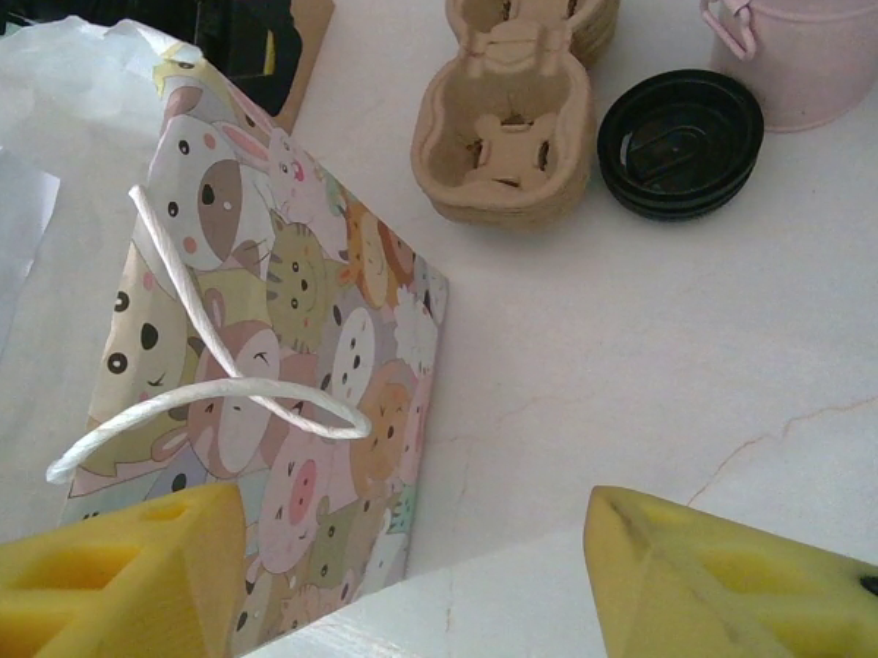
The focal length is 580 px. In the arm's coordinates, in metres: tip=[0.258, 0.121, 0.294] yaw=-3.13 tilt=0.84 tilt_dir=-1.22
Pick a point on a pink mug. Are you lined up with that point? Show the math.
Pink mug: at (799, 44)
Where the gripper would land if lowered straight down: (577, 498)
Offset right in the image ≈ 0.136 m
Offset up in the image ≈ 0.221 m
Image right, in the arm's axes = (cos(yaw), sin(yaw)) = (cos(-3.13), sin(-3.13)) = (-1.000, -0.012)
Image up, in the arm's axes = (-sin(yaw), cos(yaw)) = (0.012, -1.000)
Move = offset right × image right + offset up × image up = 0.136 × (-1.000, -0.012) + 0.221 × (0.012, -1.000) = (-0.133, -0.223) m
New position = tip + move = (0.258, 0.121) + (-0.133, -0.223) = (0.125, -0.102) m
Length of the move = √((-0.133)² + (-0.223)²) = 0.260 m
Lined up (within 0.02 m)? 0.260 ≥ 0.02, so no
